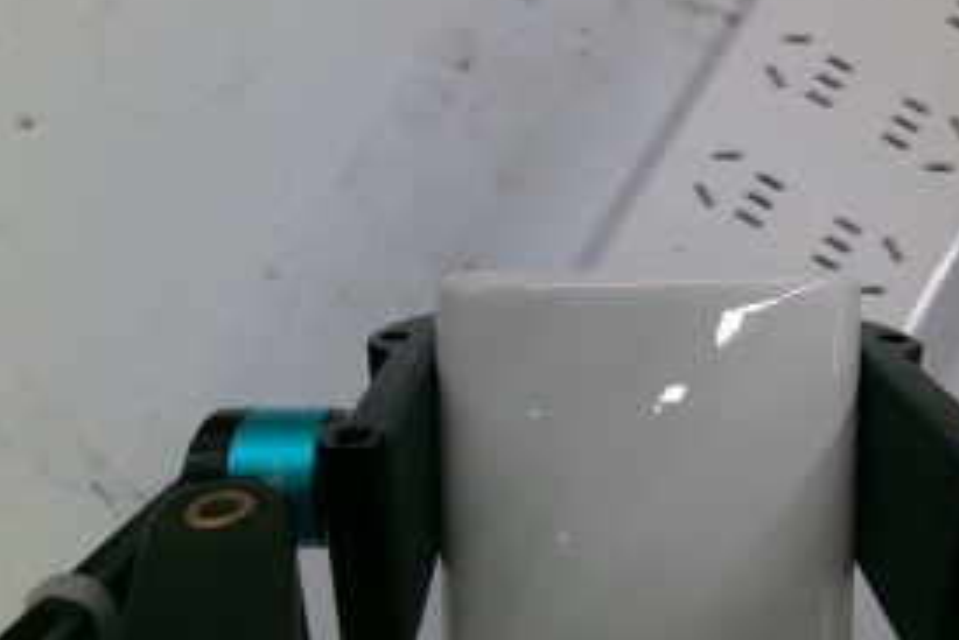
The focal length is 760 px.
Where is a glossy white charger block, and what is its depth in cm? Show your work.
Pixel: (652, 389)
Edges: (446, 494), (852, 494)
Apparent span = 852 - 446 = 406 px
Actual span ≈ 4.0 cm
Depth = focal length × actual span / apparent span = 760 × 4.0 / 406 = 7.5 cm
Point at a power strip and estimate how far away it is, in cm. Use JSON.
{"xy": [827, 162], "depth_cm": 21.8}
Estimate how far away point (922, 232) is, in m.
0.215
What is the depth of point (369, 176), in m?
0.250
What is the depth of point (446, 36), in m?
0.255
